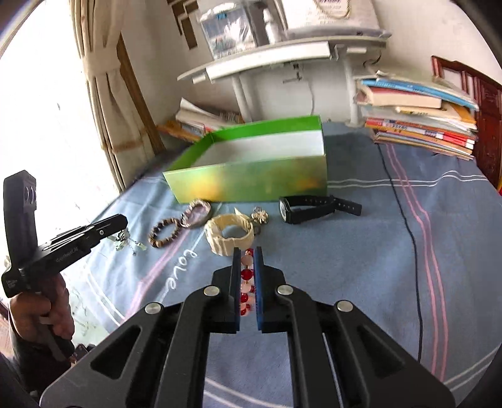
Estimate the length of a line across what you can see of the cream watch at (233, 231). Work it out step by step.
Actual span ≈ 6.2 cm
Opposite edges: (208, 242), (253, 224)
Span in pixels = √((253 - 208)² + (242 - 224)²) = 48 px
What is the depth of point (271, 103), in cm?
59.8
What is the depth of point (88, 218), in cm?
50.0
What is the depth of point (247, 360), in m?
0.132
